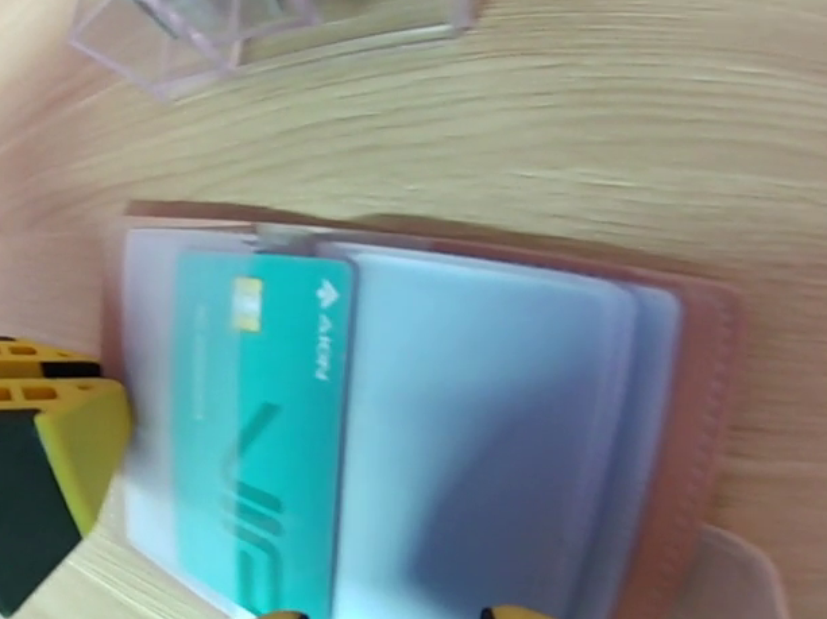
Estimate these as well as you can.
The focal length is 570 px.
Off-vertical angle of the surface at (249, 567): 88 deg
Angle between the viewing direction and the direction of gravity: 26 deg
